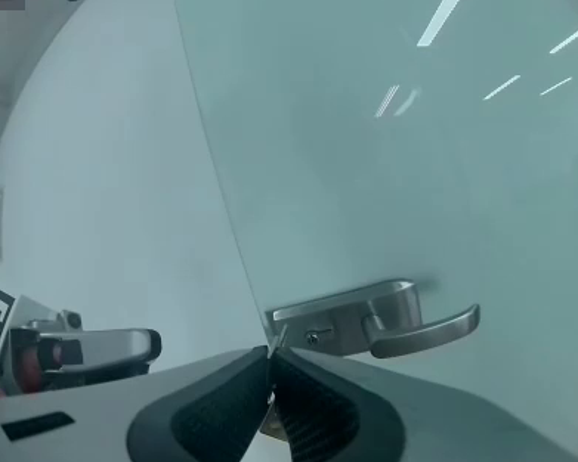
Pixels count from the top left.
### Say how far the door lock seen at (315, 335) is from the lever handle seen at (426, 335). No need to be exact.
Approx. 11 cm.

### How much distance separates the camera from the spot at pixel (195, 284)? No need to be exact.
Approx. 32 cm.

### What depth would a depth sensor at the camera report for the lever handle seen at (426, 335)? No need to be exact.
Approx. 16 cm.

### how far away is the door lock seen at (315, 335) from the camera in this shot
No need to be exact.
Approx. 23 cm.

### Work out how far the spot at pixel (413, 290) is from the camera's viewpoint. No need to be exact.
Approx. 22 cm.

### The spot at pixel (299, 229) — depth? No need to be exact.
Approx. 25 cm.

